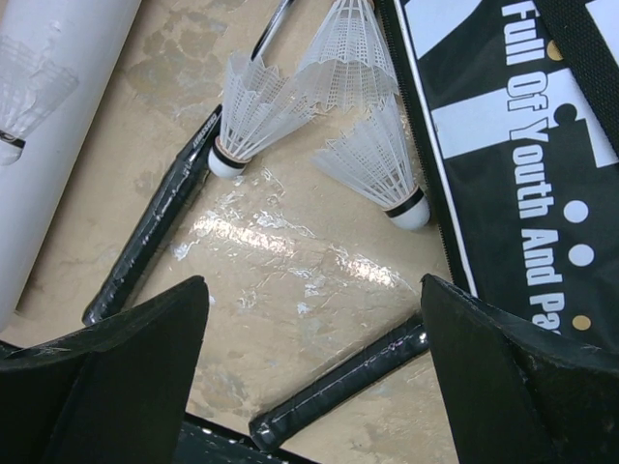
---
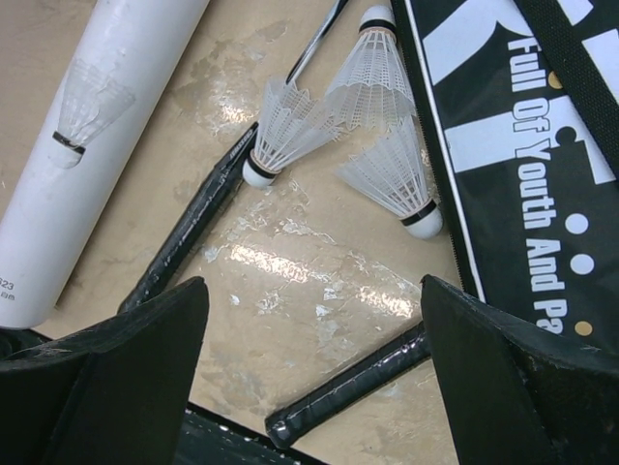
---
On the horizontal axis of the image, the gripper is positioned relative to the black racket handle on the left.
